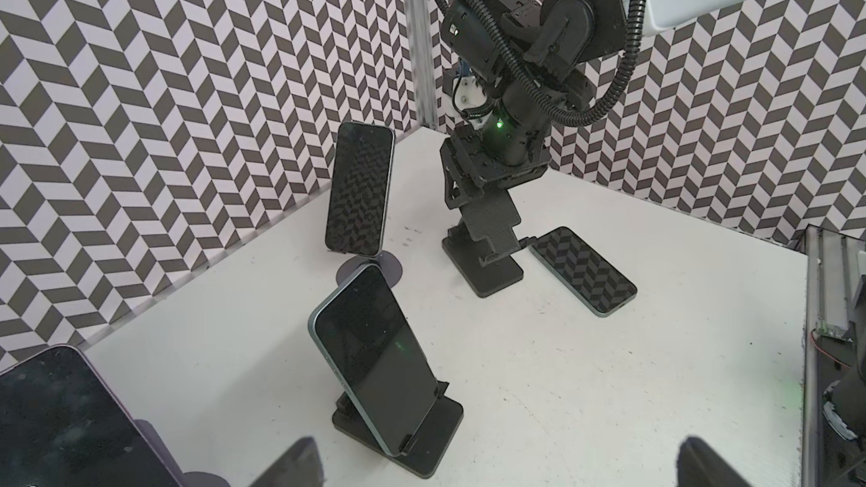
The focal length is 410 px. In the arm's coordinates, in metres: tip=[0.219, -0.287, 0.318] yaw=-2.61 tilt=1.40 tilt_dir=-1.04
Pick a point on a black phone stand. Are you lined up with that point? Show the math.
Black phone stand: at (431, 432)
Spot straight below the gripper: below the image
Offset right in the image ≈ -0.056 m
Offset up in the image ≈ 0.162 m
Image right, in the arm's axes = (cos(yaw), sin(yaw)) = (cos(-2.61), sin(-2.61)) = (-0.862, -0.507)
Image up, in the arm's axes = (-sin(yaw), cos(yaw)) = (0.507, -0.862)
Move = offset right × image right + offset up × image up = -0.056 × (-0.862, -0.507) + 0.162 × (0.507, -0.862) = (0.130, -0.111) m
New position = tip + move = (0.219, -0.287) + (0.130, -0.111) = (0.349, -0.398) m
Distance to move = √(0.130² + (-0.111)²) = 0.171 m
Lined up (within 0.02 m)? 0.171 ≥ 0.02, so no
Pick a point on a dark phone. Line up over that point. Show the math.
Dark phone: at (372, 361)
Spot straight below the gripper: below the image
Offset right in the image ≈ -0.093 m
Offset up in the image ≈ 0.161 m
Image right, in the arm's axes = (cos(yaw), sin(yaw)) = (cos(-2.61), sin(-2.61)) = (-0.862, -0.507)
Image up, in the arm's axes = (-sin(yaw), cos(yaw)) = (0.507, -0.862)
Move = offset right × image right + offset up × image up = -0.093 × (-0.862, -0.507) + 0.161 × (0.507, -0.862) = (0.162, -0.092) m
New position = tip + move = (0.219, -0.287) + (0.162, -0.092) = (0.381, -0.379) m
Distance to move = √(0.162² + (-0.092)²) = 0.186 m
Lined up to begin with (within 0.02 m)? 0.186 ≥ 0.02, so no
